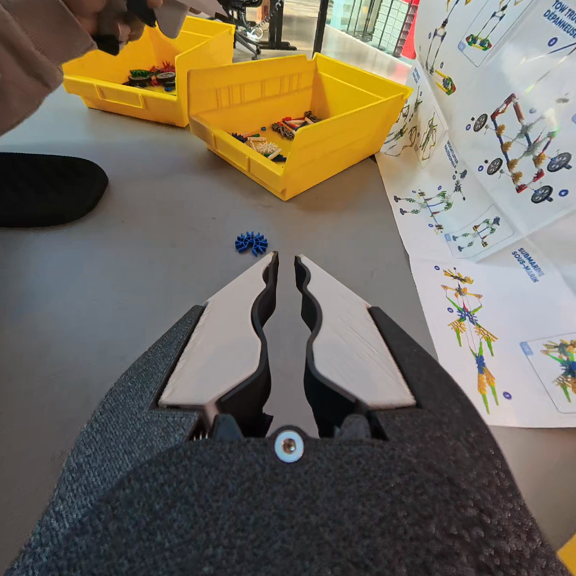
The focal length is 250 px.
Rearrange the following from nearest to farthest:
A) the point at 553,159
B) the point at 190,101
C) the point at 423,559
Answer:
the point at 423,559
the point at 553,159
the point at 190,101

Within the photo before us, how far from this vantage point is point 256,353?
0.077 m

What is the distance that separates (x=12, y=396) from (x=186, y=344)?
20.8 cm

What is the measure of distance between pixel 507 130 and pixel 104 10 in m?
0.457

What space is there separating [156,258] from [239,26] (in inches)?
183.47

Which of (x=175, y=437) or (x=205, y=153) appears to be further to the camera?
(x=205, y=153)

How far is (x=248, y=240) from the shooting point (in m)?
0.297

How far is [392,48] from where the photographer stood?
13.290ft

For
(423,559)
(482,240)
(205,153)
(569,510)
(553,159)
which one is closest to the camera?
(423,559)

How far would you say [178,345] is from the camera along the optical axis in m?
0.080

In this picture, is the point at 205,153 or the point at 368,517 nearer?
the point at 368,517

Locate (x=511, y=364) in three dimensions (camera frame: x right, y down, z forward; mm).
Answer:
(212, 72, 241)

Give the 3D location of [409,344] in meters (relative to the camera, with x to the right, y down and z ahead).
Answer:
(0.038, 0.018, 0.081)

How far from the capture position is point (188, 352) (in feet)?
0.254

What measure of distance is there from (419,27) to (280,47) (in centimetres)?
411.6

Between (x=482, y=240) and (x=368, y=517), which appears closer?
(x=368, y=517)

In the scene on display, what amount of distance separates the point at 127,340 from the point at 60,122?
442 mm

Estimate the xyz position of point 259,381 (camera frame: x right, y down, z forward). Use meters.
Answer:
(-0.008, 0.026, 0.070)

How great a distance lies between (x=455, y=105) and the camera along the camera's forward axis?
325 mm

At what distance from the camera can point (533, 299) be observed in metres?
0.262

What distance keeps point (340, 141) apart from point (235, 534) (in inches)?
15.75

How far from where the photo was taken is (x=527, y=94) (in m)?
0.260

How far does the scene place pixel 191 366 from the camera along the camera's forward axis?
0.073 m
